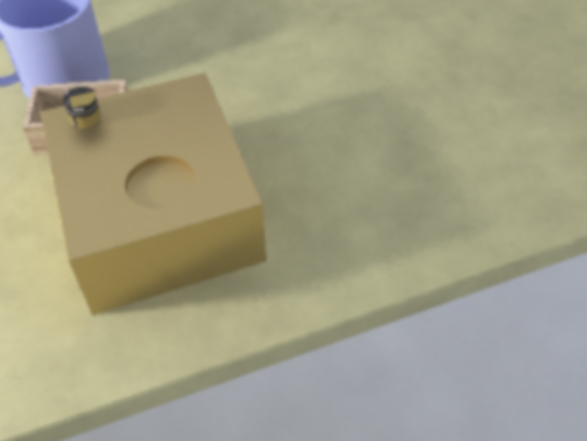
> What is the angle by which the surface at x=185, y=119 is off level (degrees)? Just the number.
0
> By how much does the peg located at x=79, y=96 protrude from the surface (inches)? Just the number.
0.9
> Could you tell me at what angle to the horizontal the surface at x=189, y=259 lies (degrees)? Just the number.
90
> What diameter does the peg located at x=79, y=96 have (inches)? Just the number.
1.0
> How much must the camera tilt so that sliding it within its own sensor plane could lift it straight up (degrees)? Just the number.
52
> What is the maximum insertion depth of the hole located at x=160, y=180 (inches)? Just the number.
0.3
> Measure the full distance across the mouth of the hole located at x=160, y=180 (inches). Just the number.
2.2
